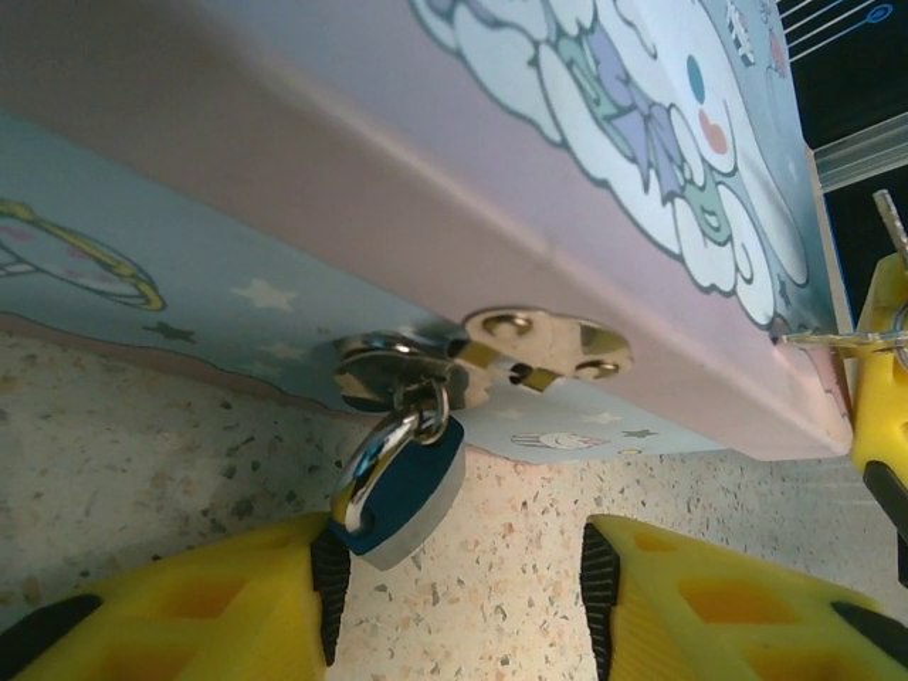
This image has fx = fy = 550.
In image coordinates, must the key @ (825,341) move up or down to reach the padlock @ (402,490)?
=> Down
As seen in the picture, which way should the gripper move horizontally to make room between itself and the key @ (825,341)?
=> Left
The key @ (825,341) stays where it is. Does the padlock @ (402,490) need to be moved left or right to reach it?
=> Right
